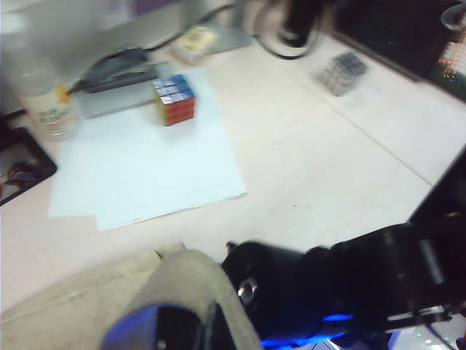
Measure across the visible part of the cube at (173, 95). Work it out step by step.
Real span ~ 7.8 cm
Edges: (168, 78), (182, 121)
Span in pixels = sqrt((182 - 168)**2 + (121 - 78)**2) = 45 px
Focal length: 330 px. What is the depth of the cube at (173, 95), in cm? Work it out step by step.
Distance = focal length * real span / span in pixels = 330 * 7.8 / 45 = 57.2 cm
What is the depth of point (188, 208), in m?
0.536
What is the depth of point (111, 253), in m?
0.485
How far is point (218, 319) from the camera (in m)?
0.085
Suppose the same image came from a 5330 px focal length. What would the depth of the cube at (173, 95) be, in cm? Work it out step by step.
Distance = focal length * real span / span in pixels = 5330 * 7.8 / 45 = 923.9 cm
